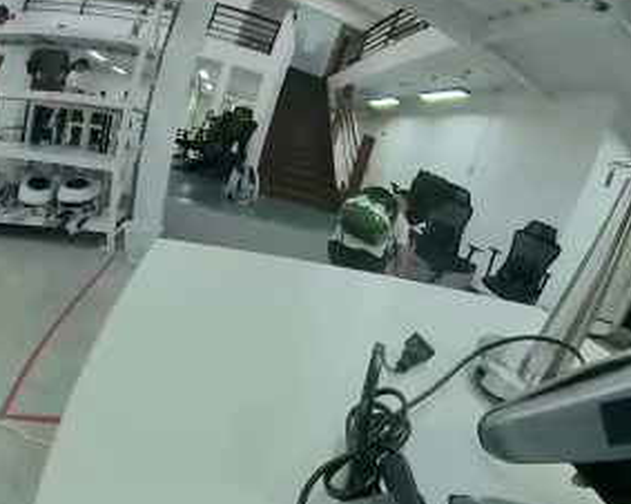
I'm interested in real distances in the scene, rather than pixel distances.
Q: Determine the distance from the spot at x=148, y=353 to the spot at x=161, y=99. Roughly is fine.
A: 2.9 metres
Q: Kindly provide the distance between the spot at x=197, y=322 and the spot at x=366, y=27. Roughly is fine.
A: 5.4 metres
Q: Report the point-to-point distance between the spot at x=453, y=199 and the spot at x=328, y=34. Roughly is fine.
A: 3.1 metres
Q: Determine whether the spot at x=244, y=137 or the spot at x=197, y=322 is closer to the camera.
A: the spot at x=197, y=322
